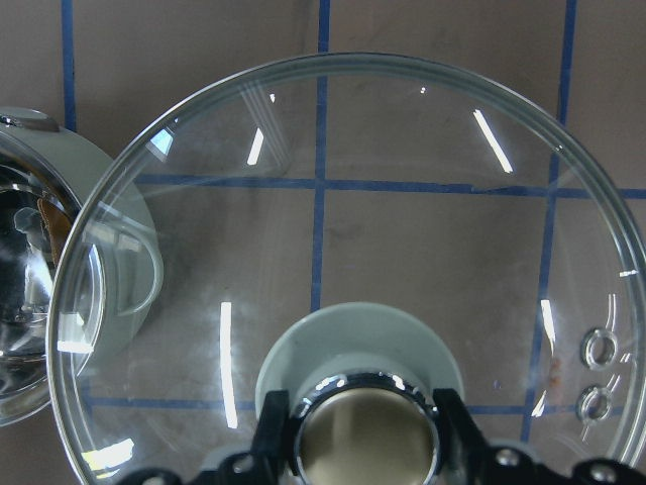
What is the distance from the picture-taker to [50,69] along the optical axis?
441 mm

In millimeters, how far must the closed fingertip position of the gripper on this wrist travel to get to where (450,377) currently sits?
33

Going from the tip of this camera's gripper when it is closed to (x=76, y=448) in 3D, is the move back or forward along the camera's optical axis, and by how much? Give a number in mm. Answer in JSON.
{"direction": "forward", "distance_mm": 33}

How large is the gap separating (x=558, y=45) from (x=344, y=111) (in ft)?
0.77

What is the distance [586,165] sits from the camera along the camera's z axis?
0.18 metres

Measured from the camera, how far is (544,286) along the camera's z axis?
0.48 meters

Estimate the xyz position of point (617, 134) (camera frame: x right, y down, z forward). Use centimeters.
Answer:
(28.7, -10.4, 46.2)

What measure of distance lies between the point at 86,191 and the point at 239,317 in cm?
17.0

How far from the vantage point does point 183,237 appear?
0.40 m

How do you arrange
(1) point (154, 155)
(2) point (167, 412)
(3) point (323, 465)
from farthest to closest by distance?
(2) point (167, 412)
(1) point (154, 155)
(3) point (323, 465)

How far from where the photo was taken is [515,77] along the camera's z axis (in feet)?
1.48

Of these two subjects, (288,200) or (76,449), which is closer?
(76,449)

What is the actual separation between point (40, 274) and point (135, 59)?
8.53 inches

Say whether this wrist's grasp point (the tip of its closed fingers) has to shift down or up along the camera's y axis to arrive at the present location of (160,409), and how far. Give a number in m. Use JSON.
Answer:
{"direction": "down", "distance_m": 0.097}

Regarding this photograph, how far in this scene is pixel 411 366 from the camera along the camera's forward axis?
15.1cm

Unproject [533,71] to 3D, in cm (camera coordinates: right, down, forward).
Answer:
(19.8, -16.3, 45.1)

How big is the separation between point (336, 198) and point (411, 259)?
0.323 feet

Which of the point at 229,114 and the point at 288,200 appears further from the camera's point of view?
the point at 288,200

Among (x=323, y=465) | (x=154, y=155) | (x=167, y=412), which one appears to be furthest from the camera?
(x=167, y=412)

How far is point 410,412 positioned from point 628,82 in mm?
468

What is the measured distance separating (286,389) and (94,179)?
29.4cm

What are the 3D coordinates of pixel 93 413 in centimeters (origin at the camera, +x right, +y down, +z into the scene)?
(-10.1, 7.4, 19.8)

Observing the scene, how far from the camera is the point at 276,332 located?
1.415 feet

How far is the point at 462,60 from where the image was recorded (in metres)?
0.45

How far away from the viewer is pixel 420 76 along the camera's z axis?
18.3cm

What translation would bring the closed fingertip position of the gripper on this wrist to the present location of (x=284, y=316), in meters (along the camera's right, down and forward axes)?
(-0.053, 0.013, 0.280)

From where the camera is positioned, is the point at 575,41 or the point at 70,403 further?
the point at 575,41
